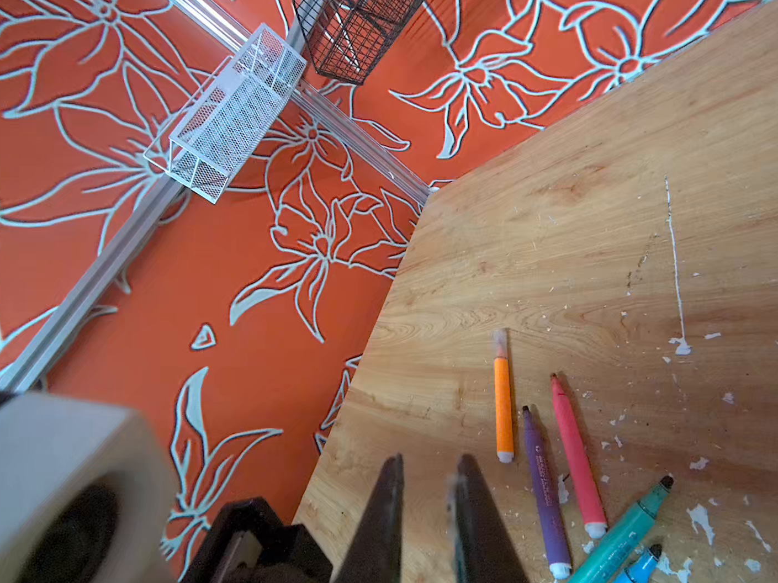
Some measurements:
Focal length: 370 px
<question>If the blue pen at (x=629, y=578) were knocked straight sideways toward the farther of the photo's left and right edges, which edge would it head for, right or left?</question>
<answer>left</answer>
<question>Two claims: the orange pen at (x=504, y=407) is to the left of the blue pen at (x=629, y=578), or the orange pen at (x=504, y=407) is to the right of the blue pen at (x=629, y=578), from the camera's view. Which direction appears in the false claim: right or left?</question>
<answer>right</answer>
